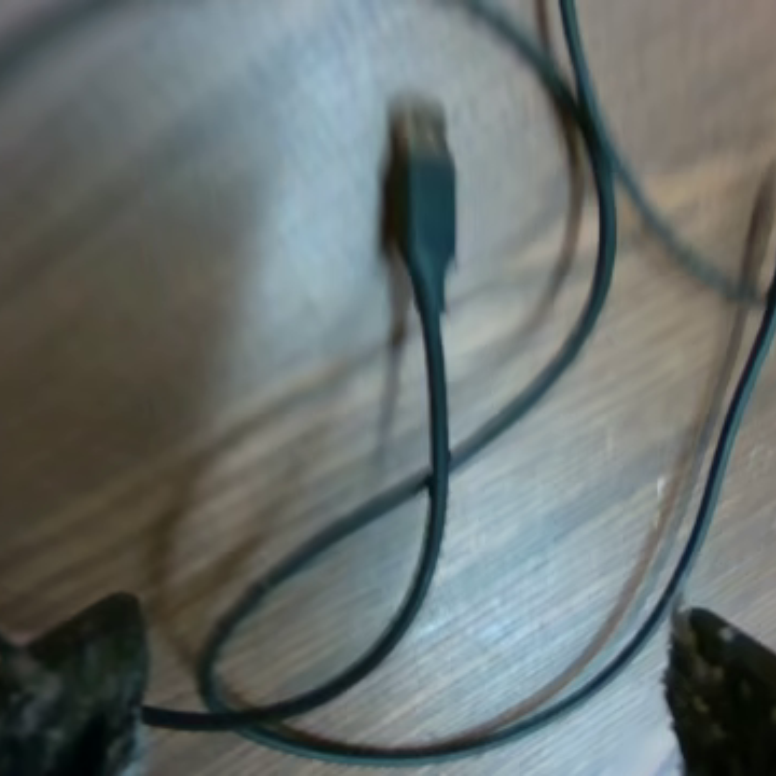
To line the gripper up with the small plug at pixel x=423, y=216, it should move 0 cm to the right and 4 cm up.
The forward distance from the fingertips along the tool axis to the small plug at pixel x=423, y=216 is 9 cm.
